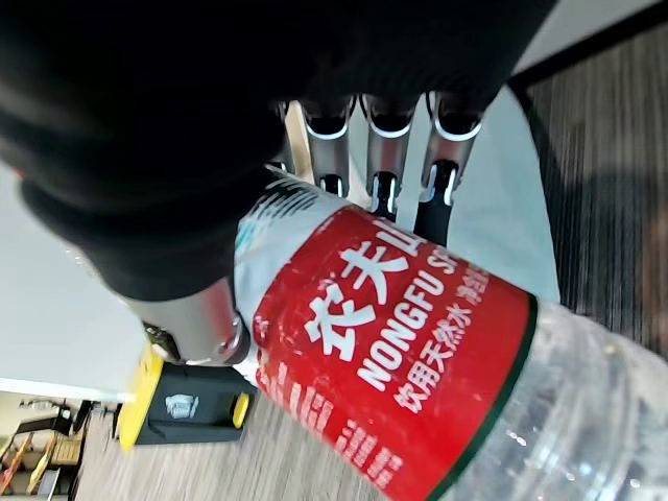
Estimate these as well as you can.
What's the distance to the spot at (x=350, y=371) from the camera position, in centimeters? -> 7.2 cm
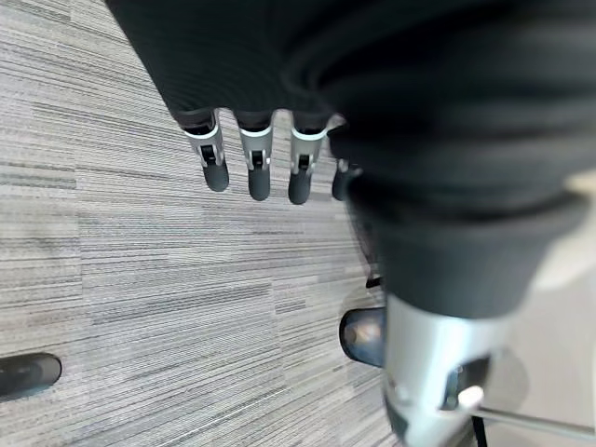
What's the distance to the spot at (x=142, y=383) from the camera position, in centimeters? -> 54.8 cm
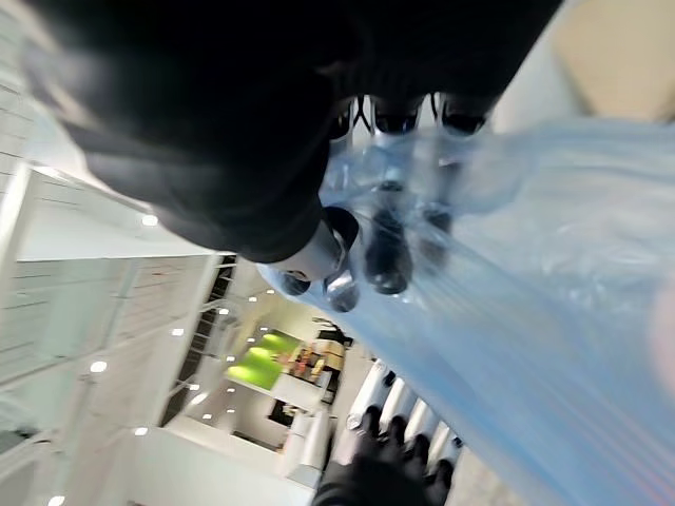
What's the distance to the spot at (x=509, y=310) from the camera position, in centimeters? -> 14.4 cm
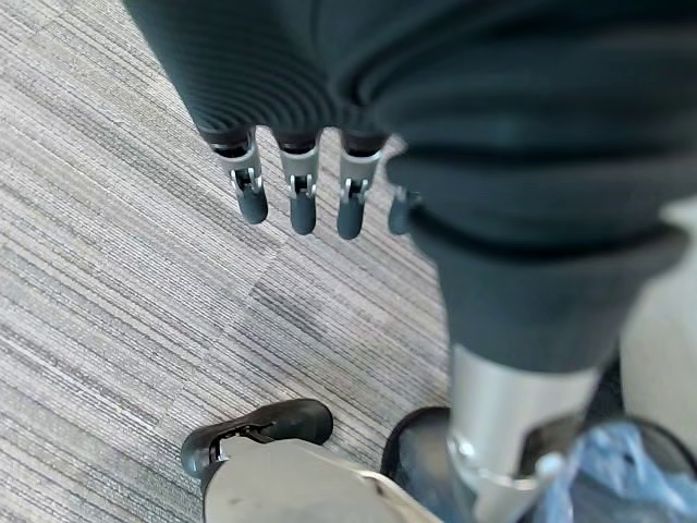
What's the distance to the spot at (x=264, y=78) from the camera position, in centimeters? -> 7.2 cm
